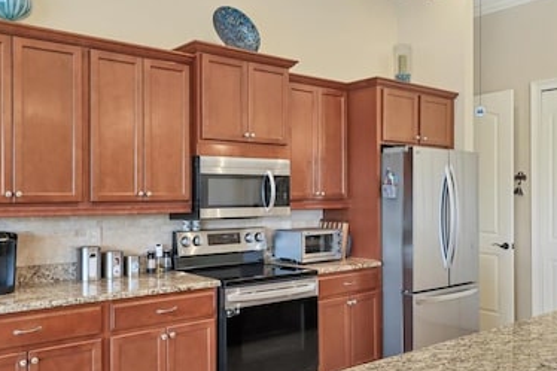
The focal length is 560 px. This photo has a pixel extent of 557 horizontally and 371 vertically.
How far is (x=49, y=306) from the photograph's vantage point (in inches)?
104

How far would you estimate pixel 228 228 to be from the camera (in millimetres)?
3942

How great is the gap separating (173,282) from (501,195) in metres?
3.21

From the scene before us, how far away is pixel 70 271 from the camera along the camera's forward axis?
329cm

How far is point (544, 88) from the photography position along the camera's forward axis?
16.2 ft

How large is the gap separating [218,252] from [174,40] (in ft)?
4.79

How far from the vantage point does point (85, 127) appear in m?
3.04

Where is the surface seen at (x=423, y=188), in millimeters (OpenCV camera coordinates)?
(1052, 21, 4099)

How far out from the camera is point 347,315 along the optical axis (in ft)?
13.0

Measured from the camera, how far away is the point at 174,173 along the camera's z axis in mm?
3385

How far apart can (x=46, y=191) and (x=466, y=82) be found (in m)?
3.46

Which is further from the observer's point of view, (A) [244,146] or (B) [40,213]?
(A) [244,146]

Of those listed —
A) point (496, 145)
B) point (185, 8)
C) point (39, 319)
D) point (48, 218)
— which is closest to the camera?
point (39, 319)

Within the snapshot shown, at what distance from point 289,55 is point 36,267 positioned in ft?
7.97

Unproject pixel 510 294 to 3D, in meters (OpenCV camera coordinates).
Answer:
(2.03, 0.96, 4.99)

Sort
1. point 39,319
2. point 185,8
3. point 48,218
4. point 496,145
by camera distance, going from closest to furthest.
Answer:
1. point 39,319
2. point 48,218
3. point 185,8
4. point 496,145

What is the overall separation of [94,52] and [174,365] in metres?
1.77

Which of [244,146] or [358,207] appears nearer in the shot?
[244,146]

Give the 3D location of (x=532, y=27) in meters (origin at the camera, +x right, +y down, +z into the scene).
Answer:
(2.27, -1.41, 5.05)

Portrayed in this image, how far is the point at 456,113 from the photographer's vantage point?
4.81m

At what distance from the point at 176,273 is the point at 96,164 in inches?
35.0

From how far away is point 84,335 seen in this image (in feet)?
9.08
